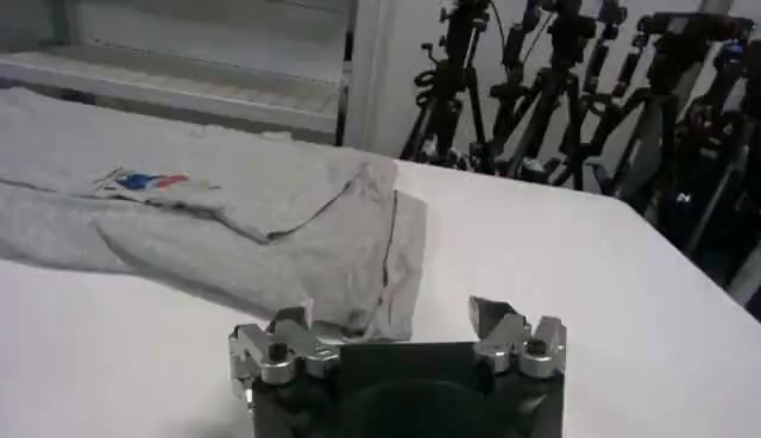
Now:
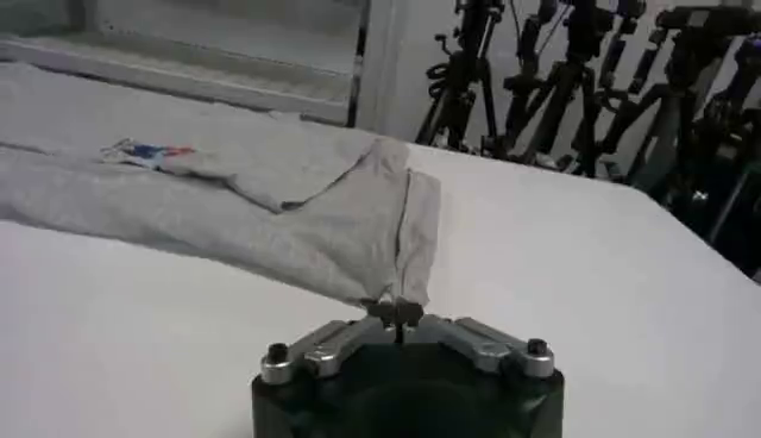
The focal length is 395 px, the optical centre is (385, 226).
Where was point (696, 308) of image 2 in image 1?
[669, 326]
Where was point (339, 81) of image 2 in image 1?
[328, 90]
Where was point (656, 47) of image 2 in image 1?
[639, 51]
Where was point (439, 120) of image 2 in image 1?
[427, 128]
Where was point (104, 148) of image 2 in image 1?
[96, 179]
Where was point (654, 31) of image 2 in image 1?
[636, 36]
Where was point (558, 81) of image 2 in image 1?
[543, 88]
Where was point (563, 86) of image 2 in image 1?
[547, 93]
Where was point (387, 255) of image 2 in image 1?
[373, 287]
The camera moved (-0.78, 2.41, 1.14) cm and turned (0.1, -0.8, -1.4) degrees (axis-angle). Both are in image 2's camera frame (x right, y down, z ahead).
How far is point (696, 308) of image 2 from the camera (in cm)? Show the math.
Same point in image 1: (669, 326)
Lens distortion: small
With the camera's turn undone = (669, 326) rotated by (-0.1, 0.8, 1.4) degrees = (675, 335)
Parallax in y = 335 - 308 = 27 px
Pixels from centre = 335 - 226 = 109 px
Depth = (focal length · move down - pixels from centre · move ahead) / parallax = (395 · 2.41 - 109 · 1.14) / 27 = (951.95 - 124.26) / 27 = 827.69 / 27 = 30.7 cm
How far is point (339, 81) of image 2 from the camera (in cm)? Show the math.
Same point in image 1: (328, 90)
Lens distortion: small
With the camera's turn undone = (328, 90) rotated by (-0.1, 0.8, 1.4) degrees = (337, 90)
Parallax in y = 90 - 81 = 9 px, too small to triangulate
Depth by eye ≈ 116.0 cm
